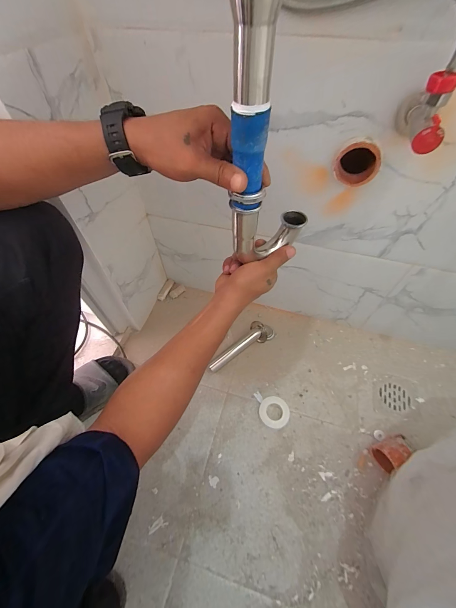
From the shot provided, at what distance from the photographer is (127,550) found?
1.535 ft

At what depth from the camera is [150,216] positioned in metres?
0.608

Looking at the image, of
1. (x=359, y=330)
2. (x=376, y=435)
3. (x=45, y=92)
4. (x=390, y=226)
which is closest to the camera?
(x=45, y=92)

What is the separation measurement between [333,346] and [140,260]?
0.550m

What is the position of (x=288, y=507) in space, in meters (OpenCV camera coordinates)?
(0.115, 0.392, 0.489)

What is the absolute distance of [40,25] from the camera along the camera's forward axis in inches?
12.24

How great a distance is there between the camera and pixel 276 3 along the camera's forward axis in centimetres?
16.9

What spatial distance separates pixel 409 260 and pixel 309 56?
0.380 metres

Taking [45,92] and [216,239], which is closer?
[45,92]

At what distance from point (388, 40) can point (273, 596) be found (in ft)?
2.641

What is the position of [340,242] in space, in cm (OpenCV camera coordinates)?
(22.4, -12.3, 50.6)

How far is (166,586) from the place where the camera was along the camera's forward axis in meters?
0.438

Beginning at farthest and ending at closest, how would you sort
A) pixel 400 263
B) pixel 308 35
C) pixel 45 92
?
1. pixel 400 263
2. pixel 45 92
3. pixel 308 35

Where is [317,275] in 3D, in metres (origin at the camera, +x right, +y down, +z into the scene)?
(0.207, -0.067, 0.592)

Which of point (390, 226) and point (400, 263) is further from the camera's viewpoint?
point (400, 263)

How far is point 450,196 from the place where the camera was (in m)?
0.387

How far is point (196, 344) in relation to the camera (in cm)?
35.6

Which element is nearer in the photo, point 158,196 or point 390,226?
point 390,226

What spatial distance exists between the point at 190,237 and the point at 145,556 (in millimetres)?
645

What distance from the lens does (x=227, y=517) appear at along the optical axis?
19.26 inches

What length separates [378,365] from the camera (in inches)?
25.64

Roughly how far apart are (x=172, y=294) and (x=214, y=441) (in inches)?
16.23

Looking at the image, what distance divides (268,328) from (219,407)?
242mm
